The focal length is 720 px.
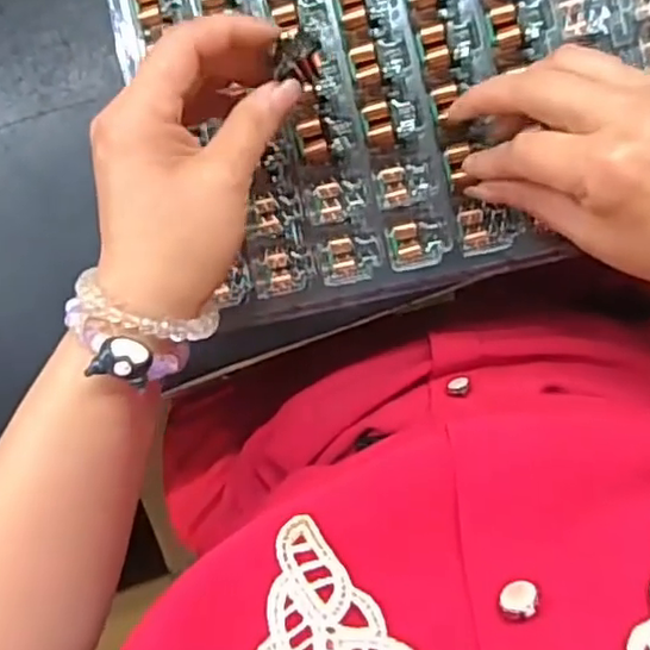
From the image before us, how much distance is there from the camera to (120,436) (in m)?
0.282

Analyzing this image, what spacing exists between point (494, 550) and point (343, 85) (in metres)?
0.212

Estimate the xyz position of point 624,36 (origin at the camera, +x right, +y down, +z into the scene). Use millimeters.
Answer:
(135, -133, 321)

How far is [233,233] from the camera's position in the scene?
10.52 inches

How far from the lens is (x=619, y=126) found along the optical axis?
253mm

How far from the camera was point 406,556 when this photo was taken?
0.219 metres

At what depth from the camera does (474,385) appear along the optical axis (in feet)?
1.155

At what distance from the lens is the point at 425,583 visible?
0.217 m

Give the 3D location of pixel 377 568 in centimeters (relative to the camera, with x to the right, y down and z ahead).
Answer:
(1.5, 6.9, 21.8)

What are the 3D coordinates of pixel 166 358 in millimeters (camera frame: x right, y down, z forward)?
(-61, 11, 273)

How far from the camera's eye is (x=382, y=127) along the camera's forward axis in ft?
1.078

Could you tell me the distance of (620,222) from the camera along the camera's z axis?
26.5 cm

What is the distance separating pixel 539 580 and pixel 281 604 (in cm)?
7.4

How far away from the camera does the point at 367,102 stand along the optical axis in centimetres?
33.0
